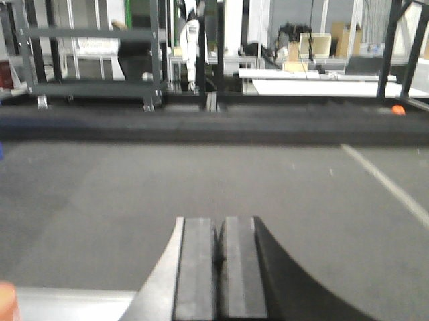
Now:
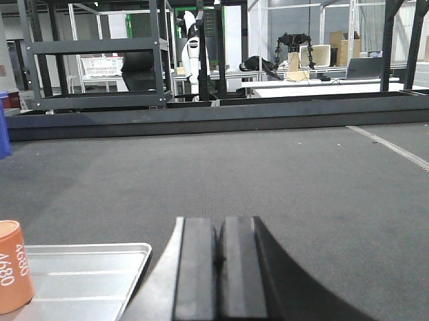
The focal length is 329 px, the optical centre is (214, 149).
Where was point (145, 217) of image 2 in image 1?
[138, 257]
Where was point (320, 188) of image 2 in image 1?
[311, 231]
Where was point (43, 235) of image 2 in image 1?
[36, 275]
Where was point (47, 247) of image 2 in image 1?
[40, 294]
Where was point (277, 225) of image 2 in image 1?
hidden
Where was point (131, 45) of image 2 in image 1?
[129, 35]
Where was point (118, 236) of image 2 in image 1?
[111, 282]
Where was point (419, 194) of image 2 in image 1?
[405, 246]
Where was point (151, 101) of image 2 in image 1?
[146, 94]
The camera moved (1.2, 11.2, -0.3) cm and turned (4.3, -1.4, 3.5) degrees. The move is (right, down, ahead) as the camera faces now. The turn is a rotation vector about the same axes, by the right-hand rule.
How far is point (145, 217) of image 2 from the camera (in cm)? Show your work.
Match in image 1: (138, 257)
Lens distortion: small
With the camera's turn undone = (138, 257) rotated by (-4.3, 1.4, -3.5) degrees = (152, 289)
Disparity in y = 289 - 217 = 72 px
Pixels from centre = 289 - 149 = 140 px
Depth = (focal length * move down - pixels from centre * move ahead) / disparity = (329 * 11.2 - 140 * (-0.3)) / 72 = (3684.8 - (-42)) / 72 = 3726.8 / 72 = 51.8 cm
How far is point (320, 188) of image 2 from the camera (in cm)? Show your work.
Match in image 1: (311, 231)
Lens distortion: small
With the camera's turn undone = (311, 231) rotated by (-4.3, 1.4, -3.5) degrees = (328, 252)
Disparity in y = 252 - 188 = 64 px
Pixels from centre = 252 - 149 = 103 px
Depth = (focal length * move down - pixels from centre * move ahead) / disparity = (329 * 11.2 - 103 * (-0.3)) / 64 = (3684.8 - (-30.9)) / 64 = 3715.7 / 64 = 58.1 cm
